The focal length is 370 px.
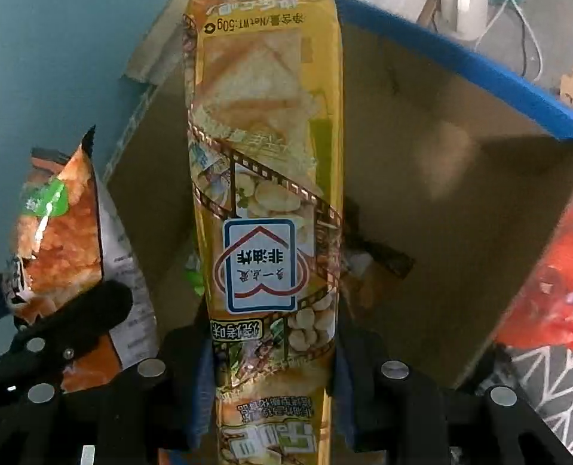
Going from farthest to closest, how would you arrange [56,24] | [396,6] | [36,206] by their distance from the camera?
[396,6], [56,24], [36,206]

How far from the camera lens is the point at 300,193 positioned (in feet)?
0.284

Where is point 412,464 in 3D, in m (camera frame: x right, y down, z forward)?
(0.023, 0.042, 0.054)

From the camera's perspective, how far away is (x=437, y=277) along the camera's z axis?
0.238m

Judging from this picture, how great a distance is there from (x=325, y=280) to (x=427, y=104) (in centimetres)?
19.9

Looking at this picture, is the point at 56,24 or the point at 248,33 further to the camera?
the point at 56,24

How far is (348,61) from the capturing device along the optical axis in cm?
25.6

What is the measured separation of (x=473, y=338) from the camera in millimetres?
148

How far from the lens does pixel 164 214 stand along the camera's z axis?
282 millimetres

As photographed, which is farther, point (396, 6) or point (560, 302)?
point (396, 6)

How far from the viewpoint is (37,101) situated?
26.8 centimetres

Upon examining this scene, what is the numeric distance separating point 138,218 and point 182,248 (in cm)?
6.7

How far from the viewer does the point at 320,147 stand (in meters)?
0.085

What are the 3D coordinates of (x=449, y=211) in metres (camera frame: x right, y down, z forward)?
(0.114, -0.013, 0.239)

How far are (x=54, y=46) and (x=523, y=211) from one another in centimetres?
39.0

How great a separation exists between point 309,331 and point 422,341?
0.174 m

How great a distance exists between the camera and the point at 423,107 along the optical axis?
0.246 m

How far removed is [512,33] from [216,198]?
1132 mm

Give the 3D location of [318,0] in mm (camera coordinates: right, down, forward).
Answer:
(8, -57, 79)

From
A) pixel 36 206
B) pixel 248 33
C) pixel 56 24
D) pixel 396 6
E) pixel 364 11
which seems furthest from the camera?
pixel 396 6

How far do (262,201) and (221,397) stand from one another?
5.7 centimetres

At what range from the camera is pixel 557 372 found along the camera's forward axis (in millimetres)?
203

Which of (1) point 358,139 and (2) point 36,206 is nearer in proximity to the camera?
(2) point 36,206
